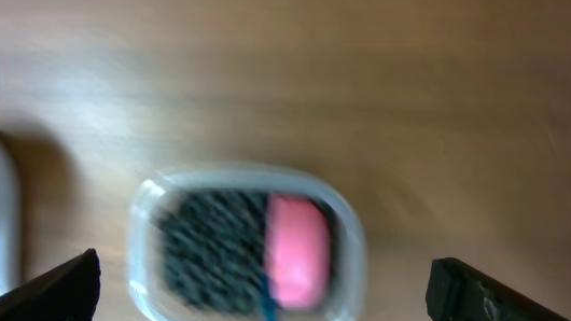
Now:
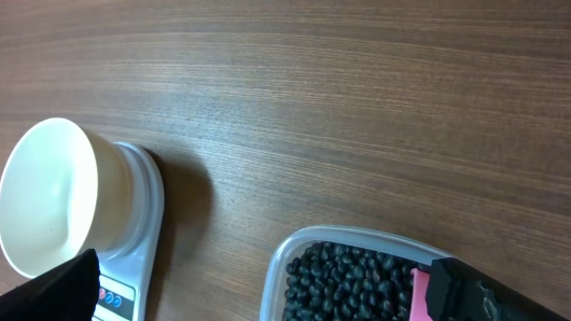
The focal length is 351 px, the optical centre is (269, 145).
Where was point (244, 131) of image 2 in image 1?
[98, 87]
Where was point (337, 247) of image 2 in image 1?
[207, 192]
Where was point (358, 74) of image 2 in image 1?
[213, 11]
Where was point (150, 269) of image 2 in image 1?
[11, 260]
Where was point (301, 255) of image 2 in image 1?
[169, 208]
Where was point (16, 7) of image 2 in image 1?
out of view
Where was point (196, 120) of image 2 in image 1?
[39, 80]
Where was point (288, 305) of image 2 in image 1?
[163, 261]
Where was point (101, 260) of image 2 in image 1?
out of view
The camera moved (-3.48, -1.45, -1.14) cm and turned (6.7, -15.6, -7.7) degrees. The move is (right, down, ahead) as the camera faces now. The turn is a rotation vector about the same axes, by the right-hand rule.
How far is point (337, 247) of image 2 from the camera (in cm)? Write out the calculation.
In image 1: (207, 192)
Lens distortion: small
Corrected for the turn = (207, 192) rotated by (-6.7, 15.6, 7.7) degrees = (294, 231)
Disparity in x = 294 − 337 = -43 px
Pixels from centre = 294 − 269 = 25 px
Depth = (focal length × move right − pixels from centre × move ahead) / disparity = (351 × (-3.48) − 25 × (-1.14)) / (-43) = (-1221.48 − (-28.5)) / (-43) = -1192.98 / (-43) = 27.7 cm
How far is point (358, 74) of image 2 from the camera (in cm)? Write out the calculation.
In image 1: (213, 11)
Lens distortion: small
Corrected for the turn = (213, 11) rotated by (-6.7, 15.6, 7.7) degrees = (324, 57)
Disparity in x = 324 − 358 = -34 px
Pixels from centre = 324 − 269 = 55 px
Depth = (focal length × move right − pixels from centre × move ahead) / disparity = (351 × (-3.48) − 55 × (-1.14)) / (-34) = (-1221.48 − (-62.7)) / (-34) = -1158.78 / (-34) = 34.1 cm
